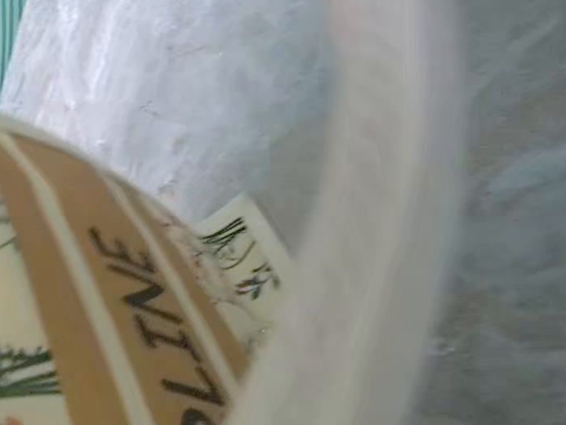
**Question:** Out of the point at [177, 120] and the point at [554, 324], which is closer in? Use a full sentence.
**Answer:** Between the point at [177, 120] and the point at [554, 324], the one that comes first in depth is the point at [554, 324].

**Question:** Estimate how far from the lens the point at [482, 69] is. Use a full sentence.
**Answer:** The estimated depth of the point at [482, 69] from the camera is 27.8cm.

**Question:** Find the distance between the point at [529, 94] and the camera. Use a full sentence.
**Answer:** In this image, the depth of the point at [529, 94] is roughly 26.4cm.

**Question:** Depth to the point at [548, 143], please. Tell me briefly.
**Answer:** The camera is separated from the point at [548, 143] by 25.5cm.

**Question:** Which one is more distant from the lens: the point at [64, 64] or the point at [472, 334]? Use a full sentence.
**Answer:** Checking the point at [64, 64] against the point at [472, 334], the farther from the camera turns out to be the point at [64, 64].

